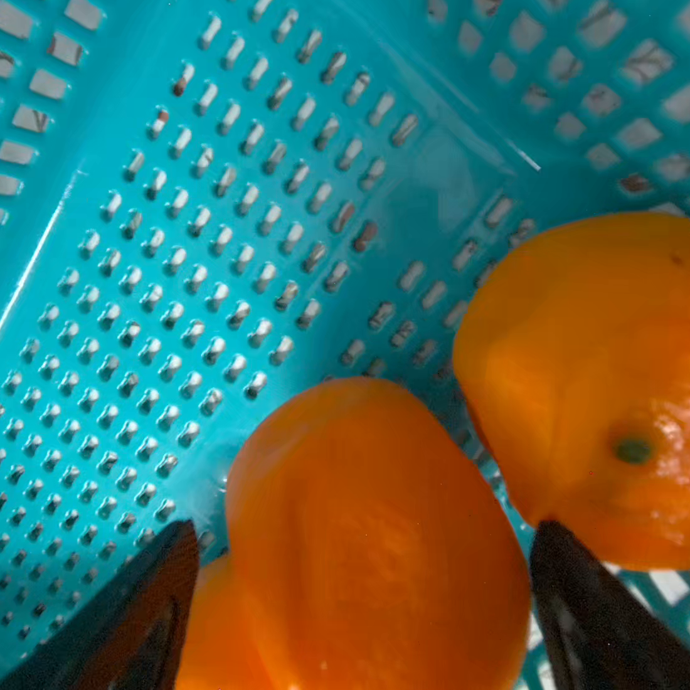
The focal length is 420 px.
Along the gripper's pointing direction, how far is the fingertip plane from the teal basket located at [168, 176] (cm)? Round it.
7
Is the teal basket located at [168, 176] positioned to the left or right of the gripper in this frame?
left
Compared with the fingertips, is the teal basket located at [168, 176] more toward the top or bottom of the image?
top
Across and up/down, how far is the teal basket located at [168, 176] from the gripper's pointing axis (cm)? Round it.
left: 7, up: 6
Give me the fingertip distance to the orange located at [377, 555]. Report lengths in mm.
14
